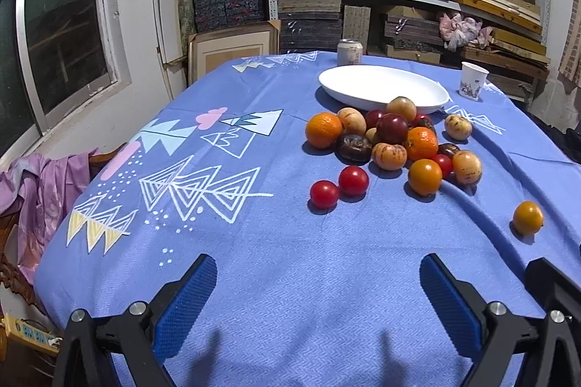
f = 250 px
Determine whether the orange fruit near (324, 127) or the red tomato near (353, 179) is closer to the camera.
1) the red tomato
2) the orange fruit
1)
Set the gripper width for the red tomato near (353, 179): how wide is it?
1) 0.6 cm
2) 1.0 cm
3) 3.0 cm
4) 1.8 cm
3)
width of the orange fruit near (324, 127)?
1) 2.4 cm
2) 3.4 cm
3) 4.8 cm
3)
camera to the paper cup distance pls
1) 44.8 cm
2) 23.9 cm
1)
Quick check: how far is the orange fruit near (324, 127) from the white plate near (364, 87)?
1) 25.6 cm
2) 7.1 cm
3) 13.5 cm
1)
